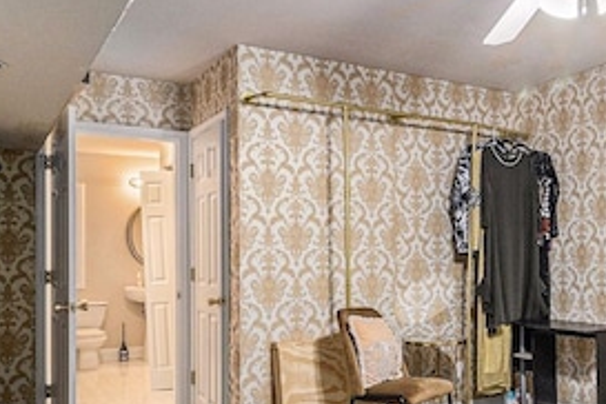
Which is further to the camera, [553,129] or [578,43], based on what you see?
[553,129]

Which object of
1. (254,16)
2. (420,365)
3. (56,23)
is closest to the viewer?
(56,23)

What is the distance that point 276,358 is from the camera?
4232 millimetres

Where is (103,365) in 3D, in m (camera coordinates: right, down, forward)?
(-2.19, 1.86, 8.41)

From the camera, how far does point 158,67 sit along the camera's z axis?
4857 mm

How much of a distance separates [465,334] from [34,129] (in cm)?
294

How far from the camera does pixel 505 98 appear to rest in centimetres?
520

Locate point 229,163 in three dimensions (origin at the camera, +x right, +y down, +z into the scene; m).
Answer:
(-0.41, -0.22, 4.48)

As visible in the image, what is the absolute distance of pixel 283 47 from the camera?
4390 millimetres

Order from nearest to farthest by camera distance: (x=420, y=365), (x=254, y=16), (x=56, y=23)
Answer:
(x=56, y=23) → (x=254, y=16) → (x=420, y=365)

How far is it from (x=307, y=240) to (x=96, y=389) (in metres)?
3.33

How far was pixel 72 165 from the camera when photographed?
4035 mm

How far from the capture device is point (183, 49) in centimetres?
443

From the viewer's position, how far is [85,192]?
28.6ft

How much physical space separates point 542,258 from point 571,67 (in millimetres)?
1304

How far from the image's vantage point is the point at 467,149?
192 inches

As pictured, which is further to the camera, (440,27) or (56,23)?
(440,27)

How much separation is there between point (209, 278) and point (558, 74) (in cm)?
271

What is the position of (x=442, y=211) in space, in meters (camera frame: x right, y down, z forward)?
(0.98, 0.07, 4.88)

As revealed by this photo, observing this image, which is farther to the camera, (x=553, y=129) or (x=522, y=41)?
(x=553, y=129)

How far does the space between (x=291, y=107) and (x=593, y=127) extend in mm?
1973

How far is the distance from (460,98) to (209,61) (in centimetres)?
172

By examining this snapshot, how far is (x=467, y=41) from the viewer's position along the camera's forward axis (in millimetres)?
4054
